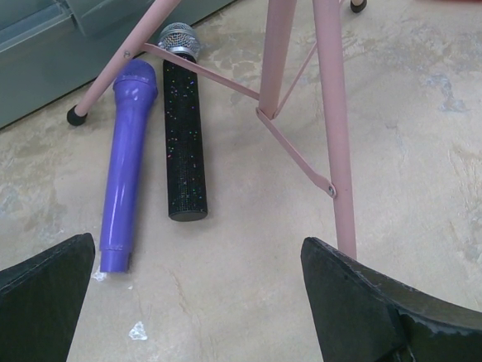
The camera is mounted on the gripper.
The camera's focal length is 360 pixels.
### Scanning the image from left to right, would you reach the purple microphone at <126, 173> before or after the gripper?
before

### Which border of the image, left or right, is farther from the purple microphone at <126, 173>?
right

